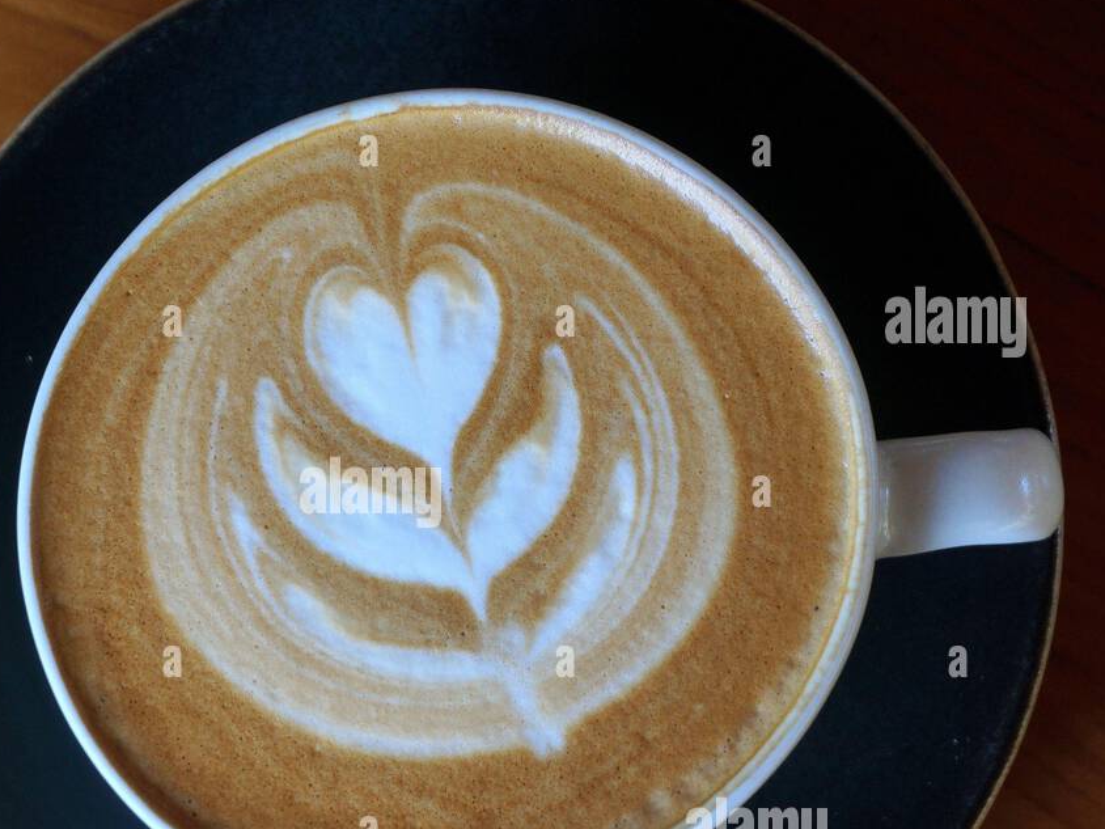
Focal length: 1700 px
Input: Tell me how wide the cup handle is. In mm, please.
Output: Maybe 13 mm.
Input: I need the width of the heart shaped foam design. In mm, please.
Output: About 23 mm across.
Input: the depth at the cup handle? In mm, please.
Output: About 198 mm.
